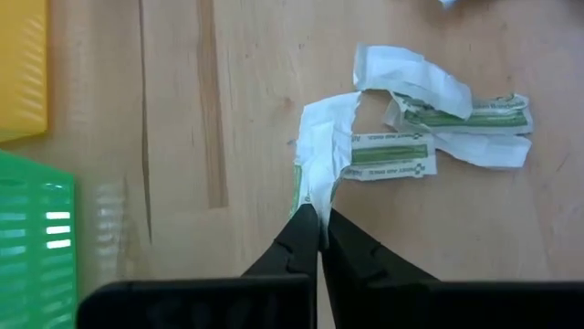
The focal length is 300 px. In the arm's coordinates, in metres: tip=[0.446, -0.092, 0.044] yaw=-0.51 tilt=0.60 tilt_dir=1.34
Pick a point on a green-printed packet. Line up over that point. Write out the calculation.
Green-printed packet: pixel (312, 195)
Going straight down, the gripper lands at: (327, 222)
Error right in the picture ≈ -0.002 m
Error up in the picture ≈ 0.008 m
Picture right, in the arm's axes = (cos(yaw), sin(yaw)) = (cos(-0.51), sin(-0.51)) = (0.873, -0.488)
Picture up, in the arm's axes = (-sin(yaw), cos(yaw)) = (0.488, 0.873)
Move = error right × picture right + error up × picture up = -0.002 × (0.873, -0.488) + 0.008 × (0.488, 0.873) = (0.002, 0.008) m
New position = tip + move = (0.446, -0.092) + (0.002, 0.008) = (0.448, -0.084) m
Distance to move = √(0.002² + 0.008²) = 0.008 m
Lined up before the move (within 0.02 m)? 0.008 < 0.02, so yes
